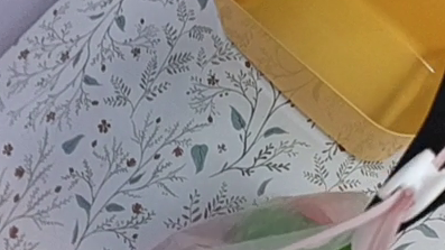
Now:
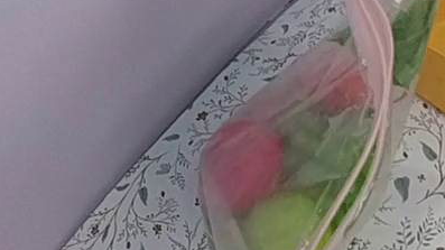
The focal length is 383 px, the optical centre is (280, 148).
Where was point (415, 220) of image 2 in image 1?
[205, 195]
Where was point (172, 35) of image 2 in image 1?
out of view
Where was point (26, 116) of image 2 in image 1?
out of view
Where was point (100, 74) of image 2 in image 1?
out of view
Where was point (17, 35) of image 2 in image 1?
out of view
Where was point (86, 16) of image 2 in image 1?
out of view
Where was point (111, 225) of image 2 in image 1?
out of view
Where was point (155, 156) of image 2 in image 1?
out of view
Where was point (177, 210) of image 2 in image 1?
out of view
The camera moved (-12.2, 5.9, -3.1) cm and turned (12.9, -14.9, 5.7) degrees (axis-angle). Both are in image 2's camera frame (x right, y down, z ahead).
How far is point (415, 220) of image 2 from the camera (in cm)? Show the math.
Match in image 1: (205, 195)
Lens distortion: too large to triangulate
Estimated depth ≈ 41.7 cm
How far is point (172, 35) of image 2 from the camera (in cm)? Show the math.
Match in image 1: out of view, so can't triangulate
Estimated depth ≈ 53.0 cm
